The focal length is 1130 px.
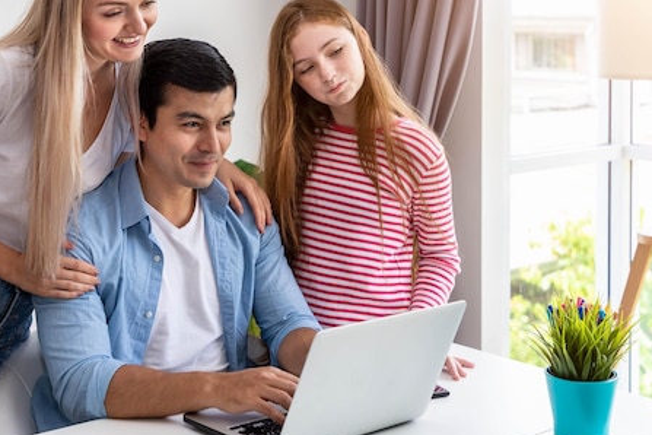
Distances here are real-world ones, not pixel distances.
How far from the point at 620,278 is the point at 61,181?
2.45 meters

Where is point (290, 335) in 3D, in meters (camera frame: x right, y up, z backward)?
(-0.06, -0.21, -2.02)

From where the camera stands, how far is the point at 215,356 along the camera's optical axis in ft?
6.58

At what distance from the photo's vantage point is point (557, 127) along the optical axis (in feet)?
12.1

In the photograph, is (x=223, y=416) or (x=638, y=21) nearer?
(x=223, y=416)

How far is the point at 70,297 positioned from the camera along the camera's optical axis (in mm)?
1814

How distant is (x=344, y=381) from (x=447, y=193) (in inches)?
26.7

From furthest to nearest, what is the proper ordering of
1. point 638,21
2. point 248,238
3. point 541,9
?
point 541,9, point 638,21, point 248,238

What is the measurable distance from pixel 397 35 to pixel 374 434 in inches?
62.9

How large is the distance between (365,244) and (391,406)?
20.0 inches

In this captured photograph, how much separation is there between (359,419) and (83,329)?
473 mm

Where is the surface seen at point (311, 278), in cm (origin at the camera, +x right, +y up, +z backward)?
(-3, -12, -221)

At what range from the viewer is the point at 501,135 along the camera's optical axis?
10.4 feet

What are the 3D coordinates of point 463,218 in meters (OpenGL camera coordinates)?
(0.39, 0.00, -3.22)

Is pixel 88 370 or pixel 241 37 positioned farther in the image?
pixel 241 37

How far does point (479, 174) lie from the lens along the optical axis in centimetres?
315

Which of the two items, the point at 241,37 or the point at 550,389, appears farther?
the point at 241,37

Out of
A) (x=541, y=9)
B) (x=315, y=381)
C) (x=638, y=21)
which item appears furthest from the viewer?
(x=541, y=9)

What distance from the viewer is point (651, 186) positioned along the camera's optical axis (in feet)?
12.2

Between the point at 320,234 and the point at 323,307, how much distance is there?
5.6 inches

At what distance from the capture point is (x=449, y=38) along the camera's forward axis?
3.00m

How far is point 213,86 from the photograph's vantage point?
1910 mm

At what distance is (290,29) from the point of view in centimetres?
212
